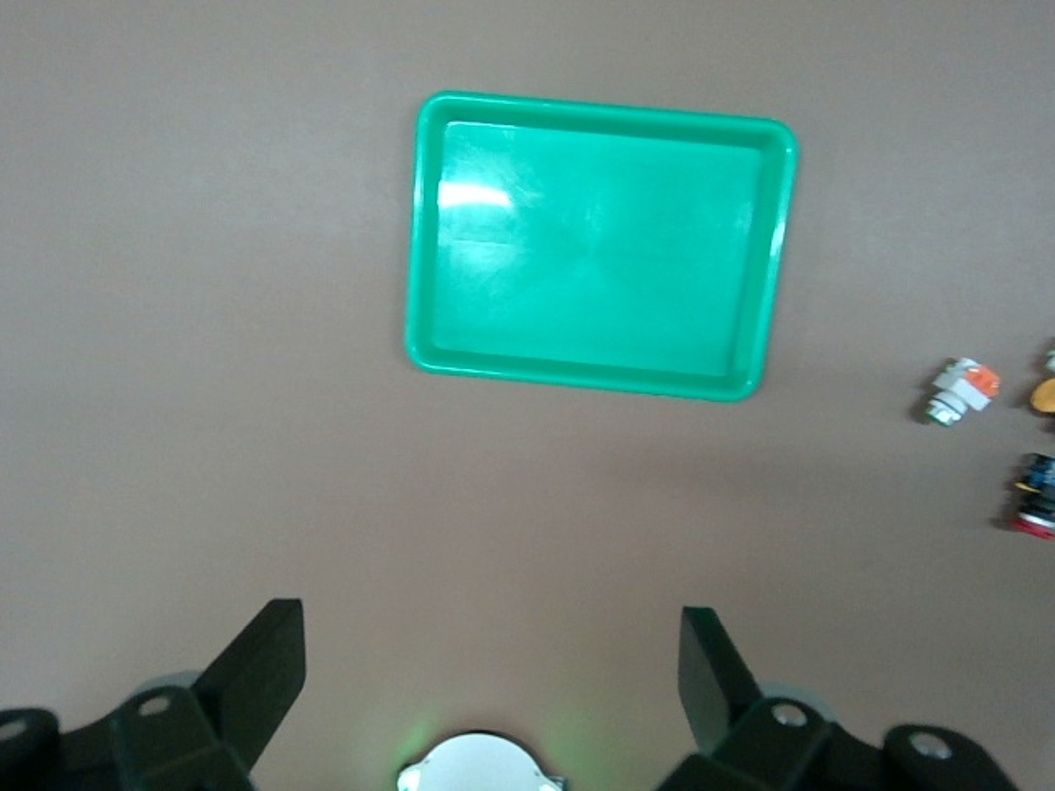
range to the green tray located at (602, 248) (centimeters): 60.4
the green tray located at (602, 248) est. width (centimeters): 33.9
